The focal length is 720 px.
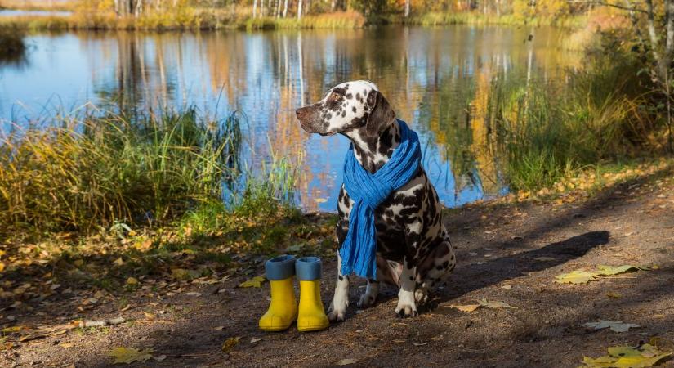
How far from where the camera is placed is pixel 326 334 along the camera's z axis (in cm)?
452

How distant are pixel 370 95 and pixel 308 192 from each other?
262 inches

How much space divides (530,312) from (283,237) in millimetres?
3722

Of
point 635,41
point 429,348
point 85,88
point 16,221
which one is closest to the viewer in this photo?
point 429,348

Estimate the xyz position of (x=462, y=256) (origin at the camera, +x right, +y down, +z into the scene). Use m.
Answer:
(1.15, 0.66, 6.56)

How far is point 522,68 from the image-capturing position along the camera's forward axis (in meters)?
22.8

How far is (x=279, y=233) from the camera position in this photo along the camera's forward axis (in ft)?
25.8

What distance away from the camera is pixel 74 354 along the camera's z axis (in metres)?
4.46

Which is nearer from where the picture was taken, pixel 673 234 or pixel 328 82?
pixel 673 234

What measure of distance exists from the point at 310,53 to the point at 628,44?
20.3 m

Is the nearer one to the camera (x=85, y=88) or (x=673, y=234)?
(x=673, y=234)

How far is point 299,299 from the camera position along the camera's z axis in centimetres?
498

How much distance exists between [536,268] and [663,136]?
22.8 feet

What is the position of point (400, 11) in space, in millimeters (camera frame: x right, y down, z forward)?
(6207, -16832, 69750)

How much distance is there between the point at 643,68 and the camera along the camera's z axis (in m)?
10.7

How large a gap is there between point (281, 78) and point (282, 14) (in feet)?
150

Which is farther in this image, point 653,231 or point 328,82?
point 328,82

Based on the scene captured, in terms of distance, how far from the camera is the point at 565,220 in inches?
297

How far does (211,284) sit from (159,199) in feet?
10.3

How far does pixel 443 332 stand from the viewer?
14.5ft

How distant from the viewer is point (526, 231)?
735cm

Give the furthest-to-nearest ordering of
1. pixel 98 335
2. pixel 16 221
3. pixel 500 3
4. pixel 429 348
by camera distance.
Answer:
pixel 500 3 → pixel 16 221 → pixel 98 335 → pixel 429 348

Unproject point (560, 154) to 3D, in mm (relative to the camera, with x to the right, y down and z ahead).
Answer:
(3344, -445, 10695)
